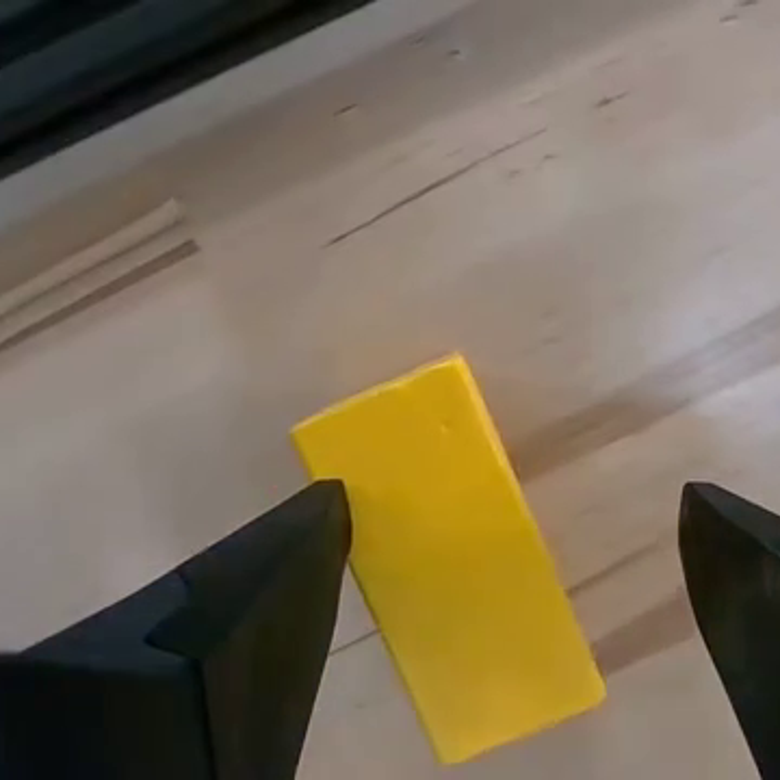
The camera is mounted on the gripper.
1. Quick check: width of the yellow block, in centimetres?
3 centimeters
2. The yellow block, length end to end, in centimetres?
Approximately 6 centimeters.
